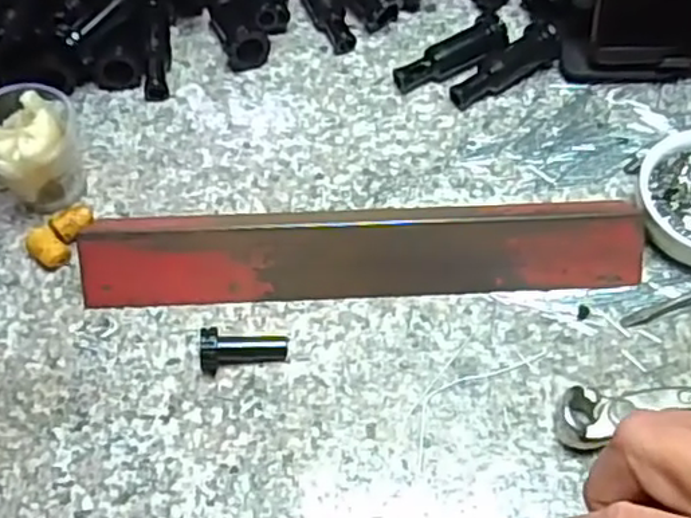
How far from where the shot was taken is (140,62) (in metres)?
0.451

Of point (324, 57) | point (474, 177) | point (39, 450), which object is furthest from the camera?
point (324, 57)

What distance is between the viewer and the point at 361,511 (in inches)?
12.96

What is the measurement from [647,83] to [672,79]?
0.016m

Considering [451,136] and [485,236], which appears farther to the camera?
[451,136]

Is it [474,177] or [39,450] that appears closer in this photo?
[39,450]

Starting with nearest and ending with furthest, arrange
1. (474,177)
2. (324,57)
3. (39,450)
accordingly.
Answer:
(39,450) < (474,177) < (324,57)

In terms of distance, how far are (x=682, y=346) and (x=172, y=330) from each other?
234 millimetres

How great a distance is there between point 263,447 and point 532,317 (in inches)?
5.34

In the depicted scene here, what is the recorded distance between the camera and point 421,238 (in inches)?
14.91

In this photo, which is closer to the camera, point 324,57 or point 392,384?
point 392,384

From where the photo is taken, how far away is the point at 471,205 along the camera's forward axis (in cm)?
40.9

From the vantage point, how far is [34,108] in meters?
0.379

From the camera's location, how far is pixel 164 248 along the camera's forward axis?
377mm

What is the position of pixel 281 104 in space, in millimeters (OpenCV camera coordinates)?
(-35, -86, 450)

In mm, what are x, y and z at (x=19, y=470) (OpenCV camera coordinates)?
(-136, 88, 343)

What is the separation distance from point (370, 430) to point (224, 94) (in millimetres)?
212

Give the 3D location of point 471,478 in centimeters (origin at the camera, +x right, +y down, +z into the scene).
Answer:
(5.3, 9.2, 33.5)

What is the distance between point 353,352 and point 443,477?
0.226ft

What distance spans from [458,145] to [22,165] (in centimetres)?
21.5

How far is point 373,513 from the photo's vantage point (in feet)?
1.079

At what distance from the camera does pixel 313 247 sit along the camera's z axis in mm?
379

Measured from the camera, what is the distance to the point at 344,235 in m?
0.379
